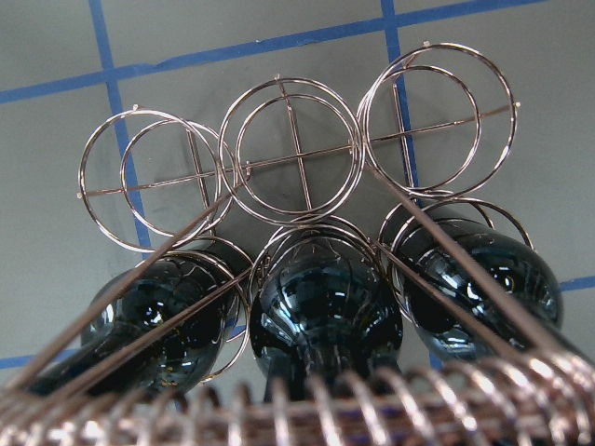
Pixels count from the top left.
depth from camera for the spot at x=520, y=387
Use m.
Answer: 0.110
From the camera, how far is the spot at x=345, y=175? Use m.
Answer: 0.364
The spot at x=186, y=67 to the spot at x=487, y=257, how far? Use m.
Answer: 0.281
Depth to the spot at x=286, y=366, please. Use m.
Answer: 0.154
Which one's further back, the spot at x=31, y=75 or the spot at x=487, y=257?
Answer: spot at x=31, y=75
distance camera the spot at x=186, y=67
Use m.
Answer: 0.360
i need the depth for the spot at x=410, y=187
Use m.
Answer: 0.359
